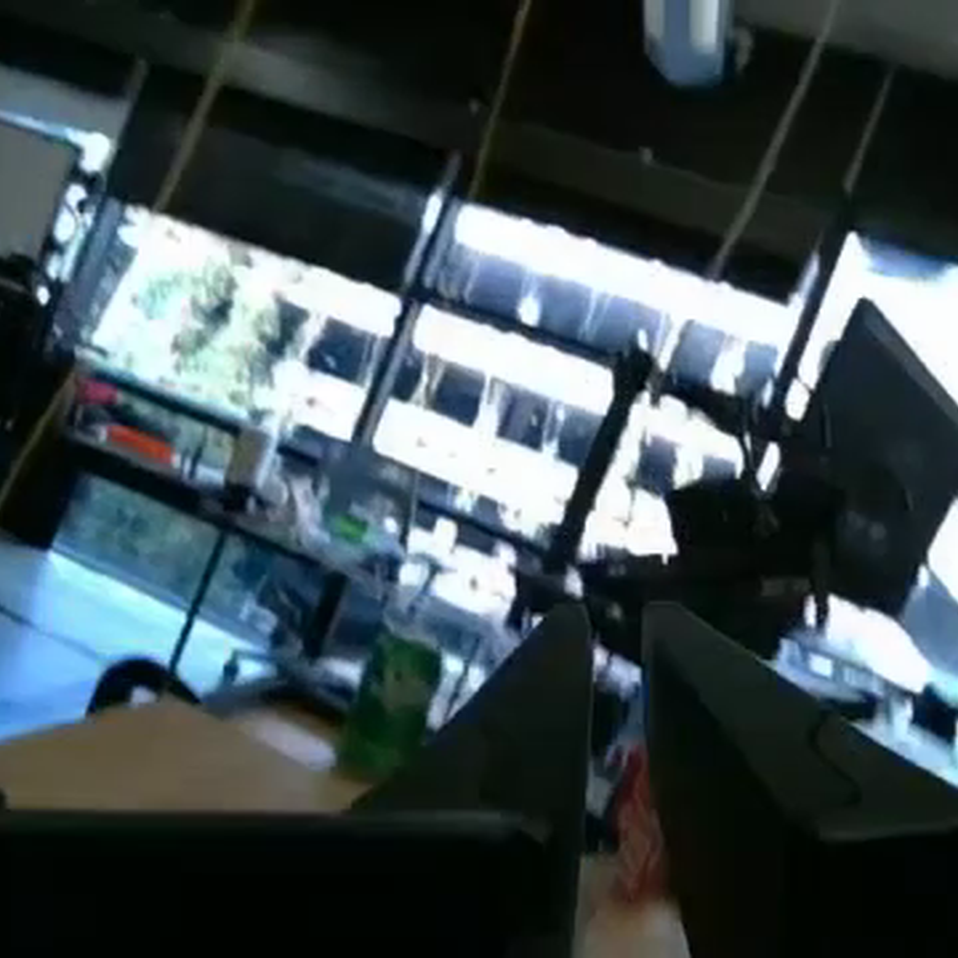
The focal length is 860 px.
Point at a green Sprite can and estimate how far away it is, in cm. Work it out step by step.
Position in the image: (381, 735)
Edge pixels: (359, 693), (426, 717)
Apparent size = sqrt((426 - 359)^2 + (717 - 693)^2) = 71 px
True size: about 6.0 cm
Depth = focal length * true size / apparent size = 860 * 6.0 / 71 = 72.7 cm
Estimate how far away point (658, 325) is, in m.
3.19
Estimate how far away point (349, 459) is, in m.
3.40
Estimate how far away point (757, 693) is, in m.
0.08
